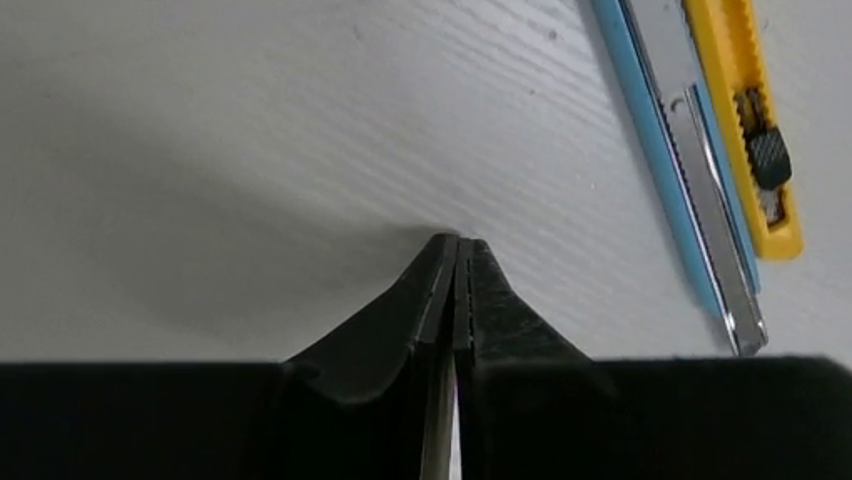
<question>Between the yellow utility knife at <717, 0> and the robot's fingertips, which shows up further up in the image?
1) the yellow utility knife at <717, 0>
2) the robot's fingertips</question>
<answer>1)</answer>
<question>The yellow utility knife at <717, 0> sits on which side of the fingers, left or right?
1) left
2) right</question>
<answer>2)</answer>
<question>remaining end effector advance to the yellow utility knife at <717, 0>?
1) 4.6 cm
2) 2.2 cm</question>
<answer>1)</answer>
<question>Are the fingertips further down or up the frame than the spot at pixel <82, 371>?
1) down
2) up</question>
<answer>2)</answer>
